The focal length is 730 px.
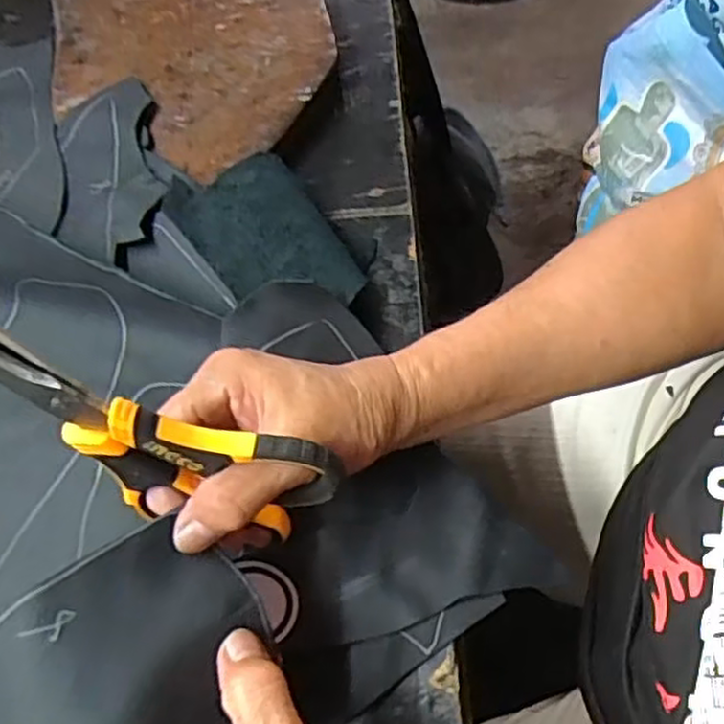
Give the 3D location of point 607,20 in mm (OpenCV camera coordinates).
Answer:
(545, -739, 1521)

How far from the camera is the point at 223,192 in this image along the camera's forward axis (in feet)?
1.423

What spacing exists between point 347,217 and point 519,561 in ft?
0.763

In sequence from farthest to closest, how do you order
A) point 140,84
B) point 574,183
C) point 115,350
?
1. point 574,183
2. point 140,84
3. point 115,350

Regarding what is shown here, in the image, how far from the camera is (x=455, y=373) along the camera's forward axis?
0.339 metres

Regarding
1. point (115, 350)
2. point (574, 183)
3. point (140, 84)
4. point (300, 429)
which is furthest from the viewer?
point (574, 183)

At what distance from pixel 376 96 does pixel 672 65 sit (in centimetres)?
20.7

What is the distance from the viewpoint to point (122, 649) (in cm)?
28.9

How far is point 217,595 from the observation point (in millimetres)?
305

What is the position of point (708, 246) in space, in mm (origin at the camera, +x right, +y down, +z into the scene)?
(171, -57, 330)

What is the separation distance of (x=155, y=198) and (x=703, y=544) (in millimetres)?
345

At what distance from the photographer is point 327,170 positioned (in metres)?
0.481

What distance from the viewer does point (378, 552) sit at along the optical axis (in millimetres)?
352

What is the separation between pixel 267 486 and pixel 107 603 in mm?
71

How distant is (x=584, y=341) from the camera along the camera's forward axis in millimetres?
338

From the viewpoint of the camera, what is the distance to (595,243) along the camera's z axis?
1.152 feet

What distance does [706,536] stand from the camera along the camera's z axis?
0.880ft

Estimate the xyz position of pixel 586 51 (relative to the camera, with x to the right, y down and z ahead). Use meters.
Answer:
(0.485, -0.652, 1.482)

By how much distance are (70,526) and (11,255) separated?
0.149 m

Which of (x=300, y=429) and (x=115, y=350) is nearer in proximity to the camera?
(x=300, y=429)

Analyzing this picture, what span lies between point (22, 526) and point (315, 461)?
16.1cm
